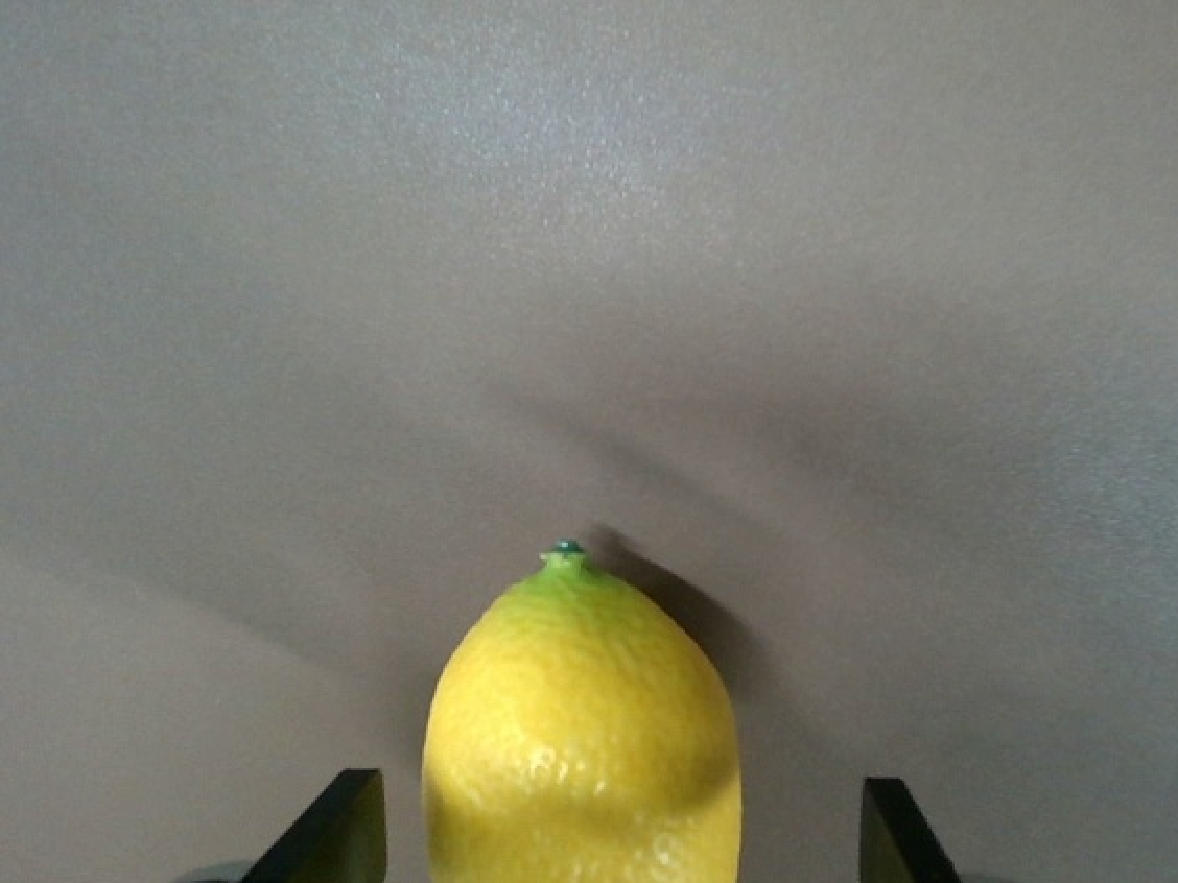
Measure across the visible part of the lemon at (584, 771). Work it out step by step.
True size ≈ 5.6 cm
Opposite edges: (425, 771), (738, 771)
Size in the image = 738 - 425 = 313 px
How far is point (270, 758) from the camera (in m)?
0.199
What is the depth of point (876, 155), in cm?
14.8
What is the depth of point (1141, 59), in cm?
14.0
